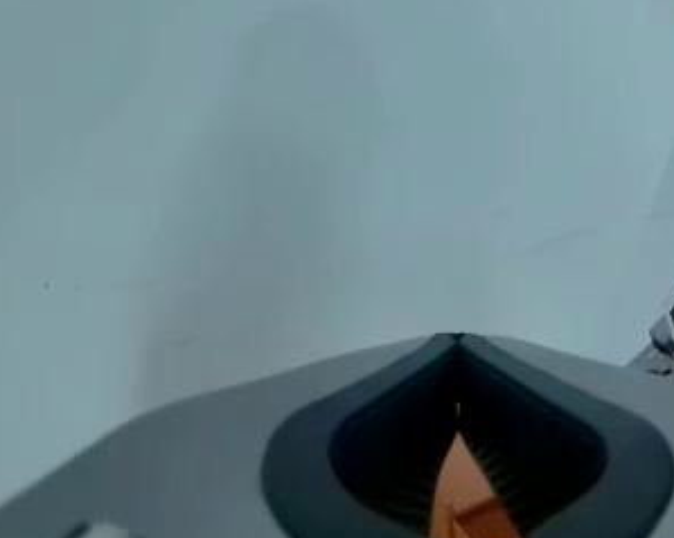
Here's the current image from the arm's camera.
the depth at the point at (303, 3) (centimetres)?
About 39.0 centimetres from the camera.

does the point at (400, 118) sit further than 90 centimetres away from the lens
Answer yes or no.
No

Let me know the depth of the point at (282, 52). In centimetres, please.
Roughly 39.7 centimetres.

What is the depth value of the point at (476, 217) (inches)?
Close to 19.0 inches.

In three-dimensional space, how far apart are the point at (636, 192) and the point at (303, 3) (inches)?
About 31.7 inches.

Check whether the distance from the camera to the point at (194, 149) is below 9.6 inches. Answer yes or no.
No

